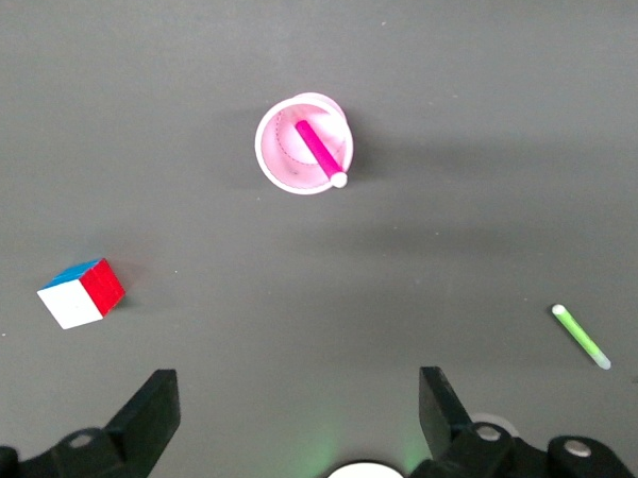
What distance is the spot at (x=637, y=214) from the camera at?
about 48.9 cm

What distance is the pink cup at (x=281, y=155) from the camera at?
about 46.0 cm

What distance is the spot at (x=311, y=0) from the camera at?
about 41.8 cm

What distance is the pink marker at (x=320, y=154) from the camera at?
about 39.3 cm

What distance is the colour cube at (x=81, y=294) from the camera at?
about 51.1 cm

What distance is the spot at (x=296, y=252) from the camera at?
about 53.6 cm

